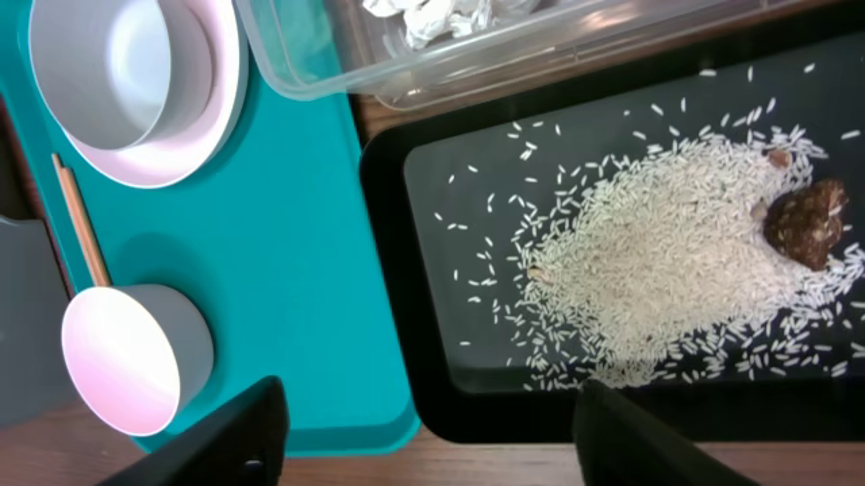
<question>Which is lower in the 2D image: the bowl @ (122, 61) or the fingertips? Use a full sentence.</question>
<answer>In the 2D image, the fingertips appear lower than the bowl @ (122, 61).</answer>
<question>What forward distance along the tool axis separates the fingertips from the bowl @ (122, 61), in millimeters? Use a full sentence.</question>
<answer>Depth-wise, along the approach, the bowl @ (122, 61) lies in front of the fingers by 275 millimeters.</answer>
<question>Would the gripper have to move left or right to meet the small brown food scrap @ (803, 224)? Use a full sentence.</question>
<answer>Horizontally, the small brown food scrap @ (803, 224) is offset from the gripper to the right.</answer>
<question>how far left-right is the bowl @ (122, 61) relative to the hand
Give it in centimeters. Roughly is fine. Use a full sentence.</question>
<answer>To line the gripper up with the bowl @ (122, 61), it needs to move 23 centimeters to the left.</answer>
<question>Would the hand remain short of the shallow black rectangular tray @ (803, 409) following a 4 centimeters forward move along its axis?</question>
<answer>Yes.</answer>
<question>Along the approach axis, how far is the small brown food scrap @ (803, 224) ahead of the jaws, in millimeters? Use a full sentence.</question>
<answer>In the pointing direction, the distance still to close between the jaws and the small brown food scrap @ (803, 224) is 109 millimeters.</answer>
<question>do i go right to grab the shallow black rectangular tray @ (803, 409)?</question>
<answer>Yes.</answer>
